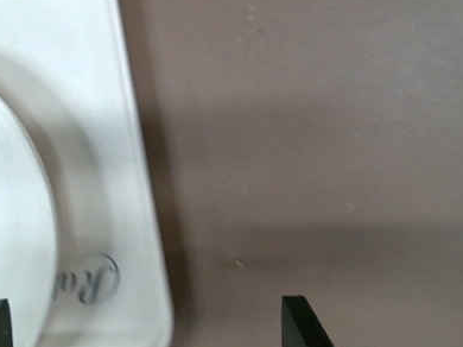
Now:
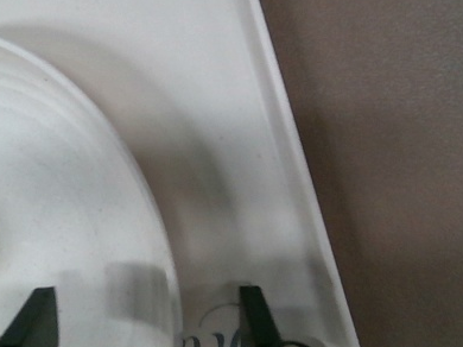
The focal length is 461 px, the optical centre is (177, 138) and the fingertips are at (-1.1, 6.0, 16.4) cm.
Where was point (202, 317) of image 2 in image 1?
[79, 260]
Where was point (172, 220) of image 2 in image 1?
[63, 190]
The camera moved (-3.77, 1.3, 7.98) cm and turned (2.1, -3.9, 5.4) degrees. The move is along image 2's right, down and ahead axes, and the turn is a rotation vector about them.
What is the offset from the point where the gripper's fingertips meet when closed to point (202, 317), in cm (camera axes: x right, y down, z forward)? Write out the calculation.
Match in image 1: (79, 260)
Lens distortion: small
Without the rotation = (79, 260) rotated by (-2.1, 3.9, -5.4) degrees = (123, 284)
Disparity in x = 123 - 202 = -79 px
Pixels from centre = 123 - 177 = -54 px
Depth = (focal length * move right - pixels from centre * move ahead) / disparity = (461 * (-3.77) - (-54) * 7.98) / (-79) = (-1737.97 - (-430.92)) / (-79) = -1307.05 / (-79) = 16.5 cm
Right of the camera = (x - centre x) * depth / focal length = (202 - 177) * 16.5 / 461 = 0.9 cm
Down from the camera = (y - centre y) * depth / focal length = (317 - 138) * 16.5 / 461 = 6.4 cm
From the fingertips = (right, down, depth) - fingertips = (0.9, 6.4, 16.5) - (-1.1, 6.0, 16.4) = (2.0, 0.4, 0.1) cm
Is that point where the fingertips would close? yes
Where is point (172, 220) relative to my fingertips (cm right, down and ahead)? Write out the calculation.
Match in image 1: (63, 190)
Lens distortion: small
Without the rotation = (63, 190) rotated by (-2.1, 3.9, -5.4) degrees = (101, 215)
Disparity in x = 101 - 172 = -71 px
Pixels from centre = 101 - 177 = -76 px
Depth = (focal length * move right - pixels from centre * move ahead) / disparity = (461 * (-3.77) - (-76) * 7.98) / (-71) = (-1737.97 - (-606.48)) / (-71) = -1131.49 / (-71) = 15.9 cm
Right of the camera = (x - centre x) * depth / focal length = (172 - 177) * 15.9 / 461 = -0.2 cm
Down from the camera = (y - centre y) * depth / focal length = (220 - 138) * 15.9 / 461 = 2.8 cm
From the fingertips = (right, down, depth) - fingertips = (-0.2, 2.8, 15.9) - (-1.1, 6.0, 16.4) = (0.9, -3.2, -0.5) cm
Is that point where the fingertips would close? no
